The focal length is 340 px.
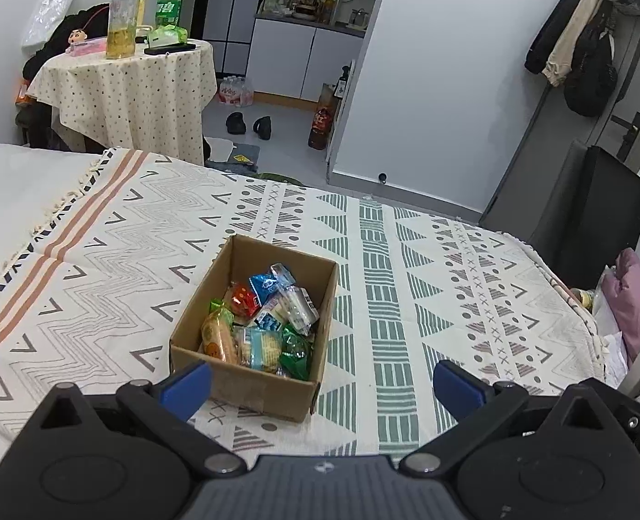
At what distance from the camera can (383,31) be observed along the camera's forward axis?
4.122ft

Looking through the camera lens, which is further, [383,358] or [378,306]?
[378,306]

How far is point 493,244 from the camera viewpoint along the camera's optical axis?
77.0 cm

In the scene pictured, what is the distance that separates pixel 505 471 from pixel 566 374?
64.1cm

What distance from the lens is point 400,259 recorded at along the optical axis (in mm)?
660

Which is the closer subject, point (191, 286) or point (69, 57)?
point (191, 286)

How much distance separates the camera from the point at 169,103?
2.659ft

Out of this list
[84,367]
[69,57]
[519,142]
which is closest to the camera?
[84,367]

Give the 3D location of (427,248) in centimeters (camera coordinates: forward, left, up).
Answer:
(70.5, -23.0, 2.6)

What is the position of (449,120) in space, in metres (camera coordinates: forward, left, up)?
(1.506, -0.636, 0.701)

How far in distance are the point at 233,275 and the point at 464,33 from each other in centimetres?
150.5

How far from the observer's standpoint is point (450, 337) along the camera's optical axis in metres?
0.529

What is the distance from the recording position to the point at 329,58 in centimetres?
237.3

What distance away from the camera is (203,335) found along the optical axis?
0.381 m

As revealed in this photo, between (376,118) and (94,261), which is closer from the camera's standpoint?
(94,261)

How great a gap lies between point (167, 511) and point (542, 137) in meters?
1.842

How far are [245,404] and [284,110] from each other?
2580 millimetres

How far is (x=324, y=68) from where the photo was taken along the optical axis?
2.432 meters

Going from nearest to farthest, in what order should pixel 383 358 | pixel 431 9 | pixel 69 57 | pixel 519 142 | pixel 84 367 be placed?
1. pixel 84 367
2. pixel 383 358
3. pixel 69 57
4. pixel 431 9
5. pixel 519 142

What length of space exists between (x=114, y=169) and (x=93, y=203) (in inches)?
4.84

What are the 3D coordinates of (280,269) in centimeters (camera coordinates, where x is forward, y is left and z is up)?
(46.2, 5.4, -1.3)

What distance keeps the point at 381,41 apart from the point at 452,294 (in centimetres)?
125.3

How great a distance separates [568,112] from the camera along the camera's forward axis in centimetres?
114.8
